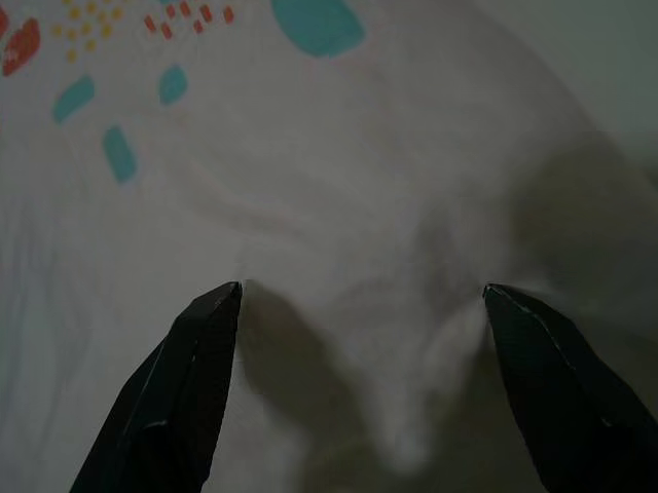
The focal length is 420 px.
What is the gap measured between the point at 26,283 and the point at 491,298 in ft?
0.52

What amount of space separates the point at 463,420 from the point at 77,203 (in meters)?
0.14

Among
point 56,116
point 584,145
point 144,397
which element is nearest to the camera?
point 144,397

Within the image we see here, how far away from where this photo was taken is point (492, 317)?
0.10m

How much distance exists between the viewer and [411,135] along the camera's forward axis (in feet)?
0.37

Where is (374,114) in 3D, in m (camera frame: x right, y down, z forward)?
(0.012, -0.035, 0.115)

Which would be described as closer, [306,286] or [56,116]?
[306,286]

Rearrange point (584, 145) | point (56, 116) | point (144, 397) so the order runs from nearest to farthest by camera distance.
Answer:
point (144, 397) < point (584, 145) < point (56, 116)

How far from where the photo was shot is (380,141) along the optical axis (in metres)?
0.11

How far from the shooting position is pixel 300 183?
0.389 ft

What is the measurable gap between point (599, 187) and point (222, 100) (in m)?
0.11

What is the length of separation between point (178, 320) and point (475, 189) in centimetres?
7.8

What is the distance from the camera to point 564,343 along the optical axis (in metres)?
0.08

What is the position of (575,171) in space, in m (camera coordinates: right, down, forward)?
(0.061, -0.017, 0.103)

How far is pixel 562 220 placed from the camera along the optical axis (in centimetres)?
10.3

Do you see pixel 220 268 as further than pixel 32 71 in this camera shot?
No

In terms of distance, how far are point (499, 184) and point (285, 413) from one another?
0.08 metres

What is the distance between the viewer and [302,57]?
0.12 metres

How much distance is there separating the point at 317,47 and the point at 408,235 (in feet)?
0.21

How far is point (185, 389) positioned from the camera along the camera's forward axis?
0.07 metres

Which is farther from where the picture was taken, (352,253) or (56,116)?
(56,116)

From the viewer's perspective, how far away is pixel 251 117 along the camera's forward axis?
0.417 feet

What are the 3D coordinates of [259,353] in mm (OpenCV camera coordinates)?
(-20, 31, 115)
